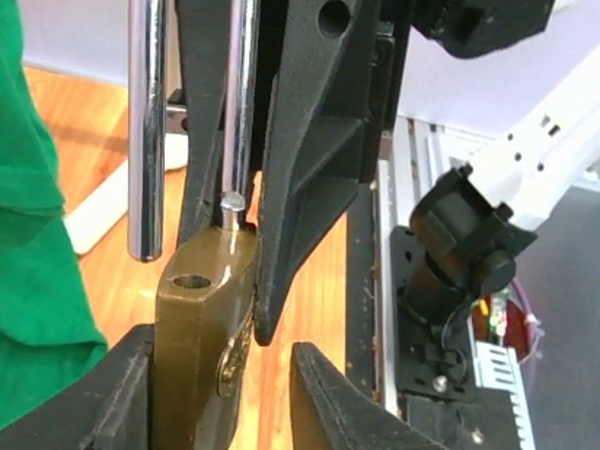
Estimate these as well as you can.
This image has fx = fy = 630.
Tell me how far into the scene point [156, 92] sits, measured from the camera.
Answer: 4.7in
Tell me how far into the scene point [296, 201] sits, measured from the camera.
Answer: 6.7in
Tell me how far into the scene point [552, 356] sits, measured from the camera.
Answer: 23.9in
Tell me how far into the scene point [22, 124] sits, measured from the camera.
Answer: 11.9in
Tell me how far into the scene point [385, 243] sits, measured from the camera.
Answer: 25.9in
